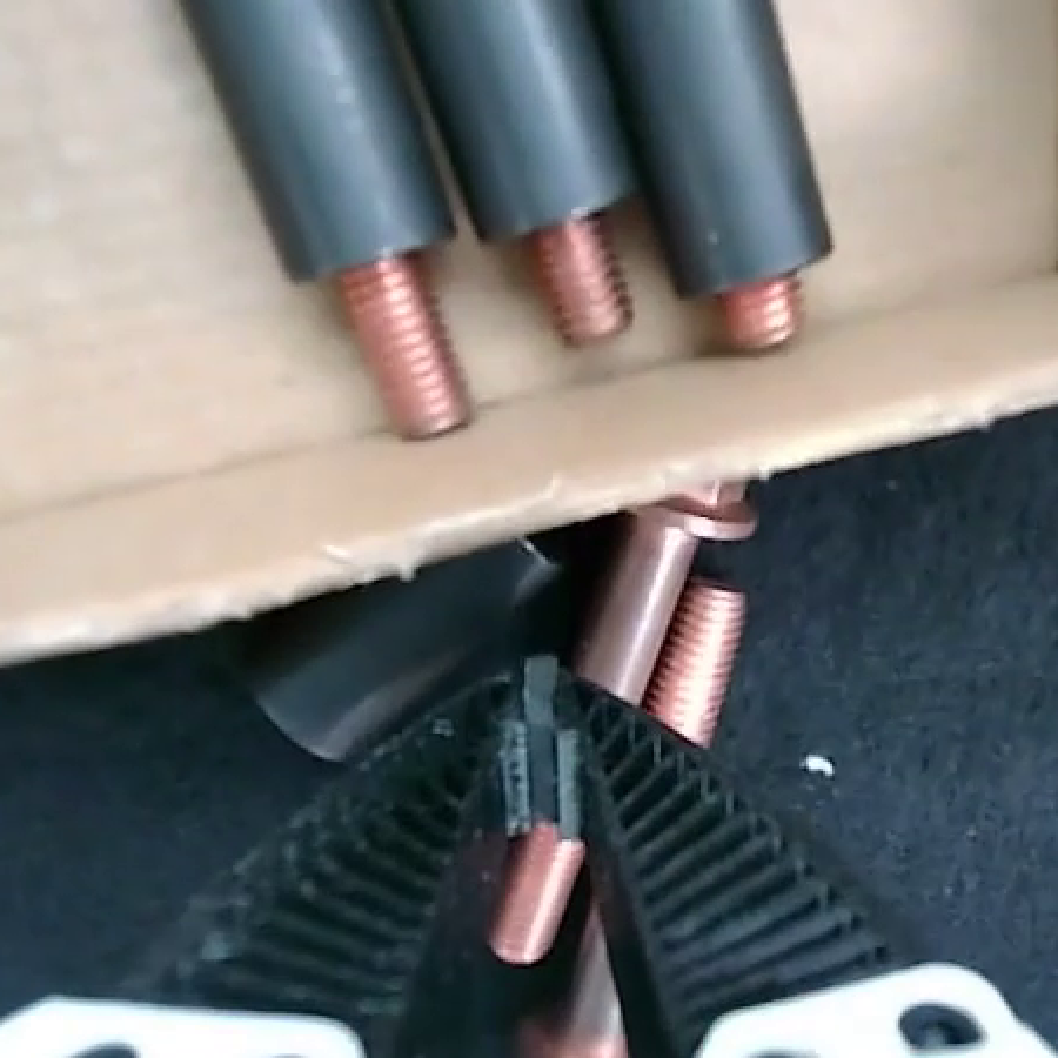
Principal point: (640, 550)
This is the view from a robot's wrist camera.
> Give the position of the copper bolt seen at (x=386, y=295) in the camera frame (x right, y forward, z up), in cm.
(-3.0, 12.3, 2.9)
